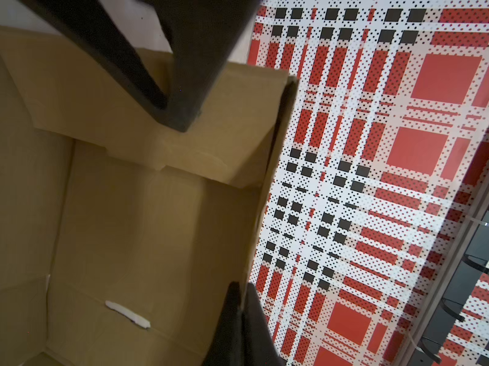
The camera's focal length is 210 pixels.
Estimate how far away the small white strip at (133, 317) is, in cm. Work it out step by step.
True size: about 3.8 cm
Edges: (105, 301), (150, 327)
Size in pixels = sqrt((150 - 105)^2 + (327 - 301)^2) = 52 px
Depth = focal length * true size / size in pixels = 210 * 3.8 / 52 = 15.3 cm
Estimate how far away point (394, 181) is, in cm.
38.8
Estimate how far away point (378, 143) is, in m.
0.39
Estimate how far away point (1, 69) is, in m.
0.11
